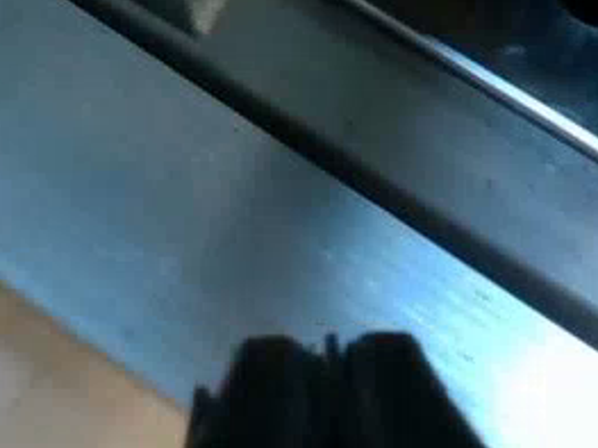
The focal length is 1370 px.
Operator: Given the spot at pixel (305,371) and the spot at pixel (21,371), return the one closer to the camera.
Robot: the spot at pixel (305,371)
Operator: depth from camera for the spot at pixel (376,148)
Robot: 25.3 cm
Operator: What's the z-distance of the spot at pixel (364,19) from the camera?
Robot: 25.4 cm
